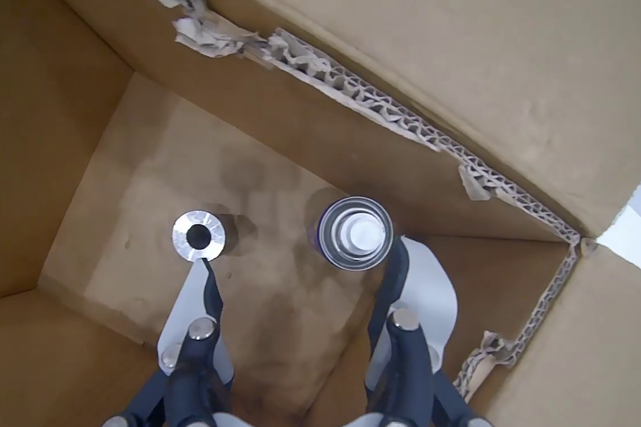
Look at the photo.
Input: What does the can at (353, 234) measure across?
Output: roughly 0.043 meters
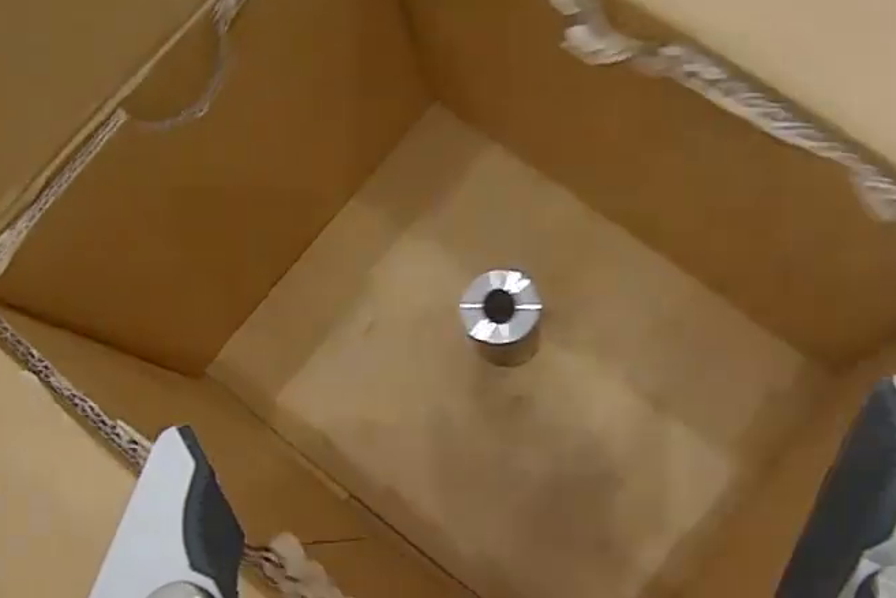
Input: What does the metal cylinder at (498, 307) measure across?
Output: roughly 0.039 meters
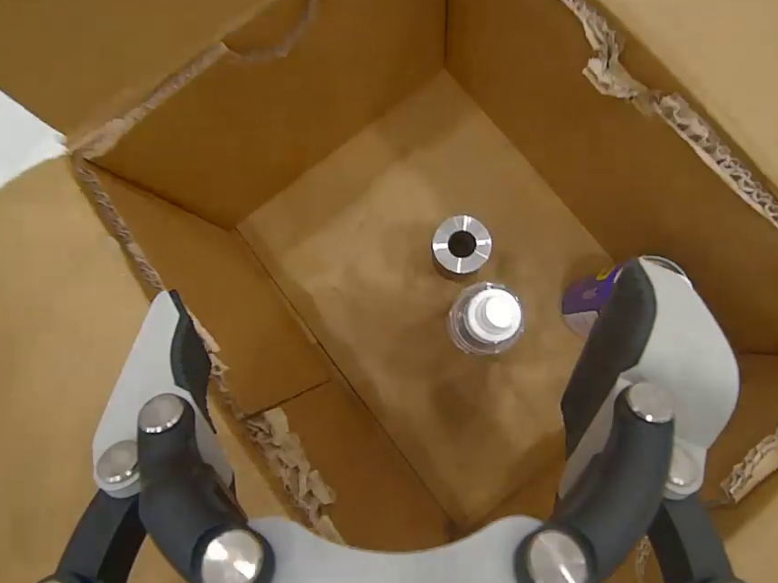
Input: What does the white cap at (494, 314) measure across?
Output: roughly 0.028 meters
